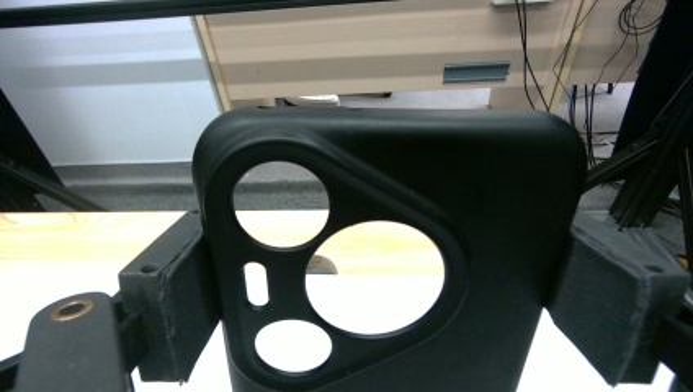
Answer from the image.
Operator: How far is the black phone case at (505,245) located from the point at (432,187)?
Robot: The segment joining the black phone case at (505,245) and the point at (432,187) has a length of 22 mm.
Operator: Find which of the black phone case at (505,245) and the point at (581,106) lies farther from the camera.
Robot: As for the black phone case at (505,245) and the point at (581,106), the farther away is the point at (581,106).
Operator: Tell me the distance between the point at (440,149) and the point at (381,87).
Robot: Between the point at (440,149) and the point at (381,87), the distance is 1259 mm.
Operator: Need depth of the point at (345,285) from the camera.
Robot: The point at (345,285) has a depth from the camera of 263 mm.
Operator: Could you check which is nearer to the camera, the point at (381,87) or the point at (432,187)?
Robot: Between the point at (432,187) and the point at (381,87), the nearer to the camera turns out to be the point at (432,187).
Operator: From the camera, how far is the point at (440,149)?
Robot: The camera sees the point at (440,149) at a depth of 69 mm.
